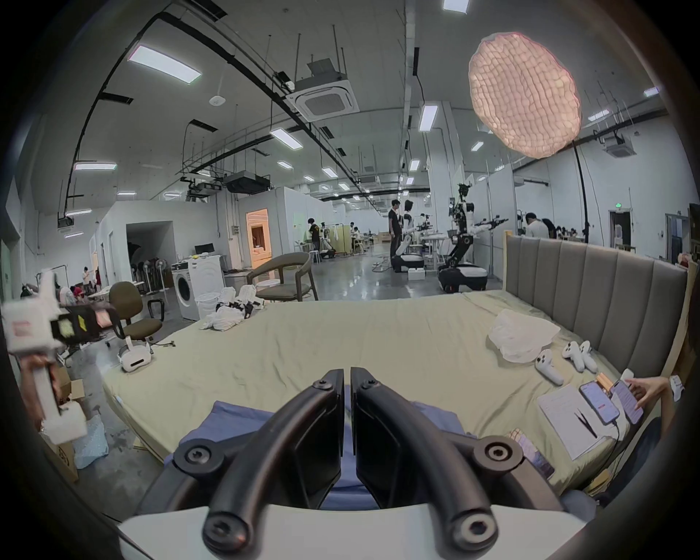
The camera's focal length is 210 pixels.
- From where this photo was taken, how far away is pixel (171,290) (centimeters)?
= 529.0
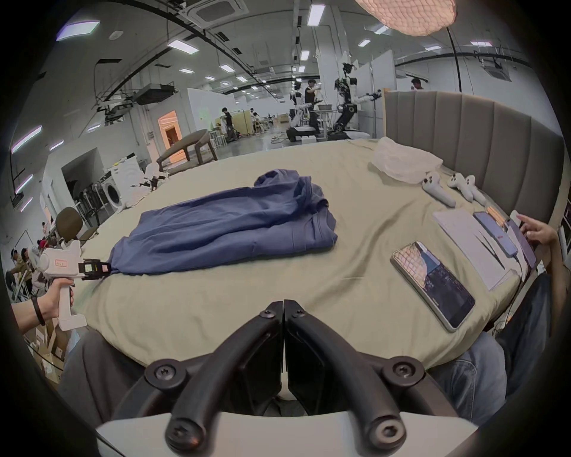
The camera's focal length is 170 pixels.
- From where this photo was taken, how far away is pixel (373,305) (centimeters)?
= 17.8
